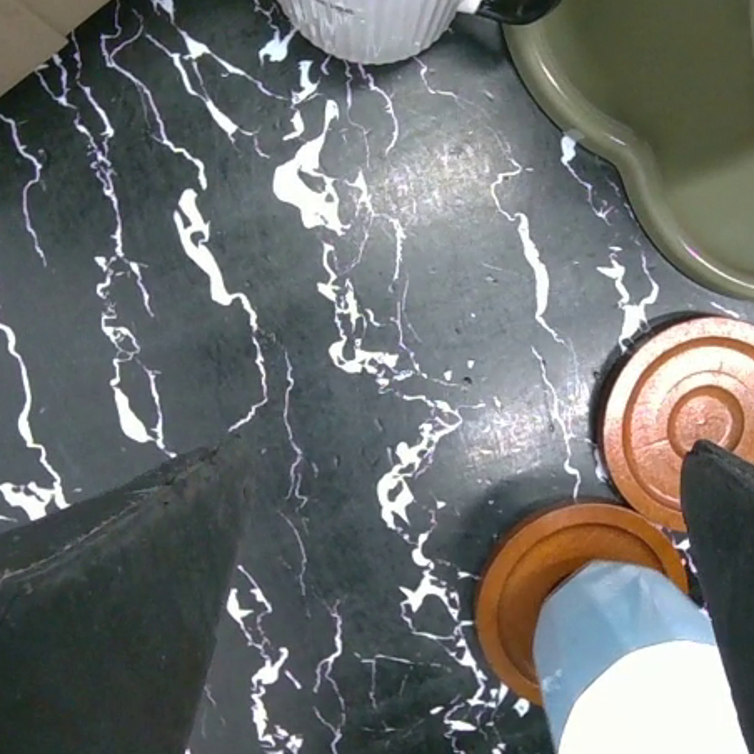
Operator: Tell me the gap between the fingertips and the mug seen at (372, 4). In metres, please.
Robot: 0.167
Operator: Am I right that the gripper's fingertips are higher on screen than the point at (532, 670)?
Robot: yes
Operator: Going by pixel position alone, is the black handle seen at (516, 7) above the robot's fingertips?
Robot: yes
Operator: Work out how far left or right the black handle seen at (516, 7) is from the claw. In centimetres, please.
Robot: right: 1.8
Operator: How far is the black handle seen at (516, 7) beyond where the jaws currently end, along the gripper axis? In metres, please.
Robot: 0.208
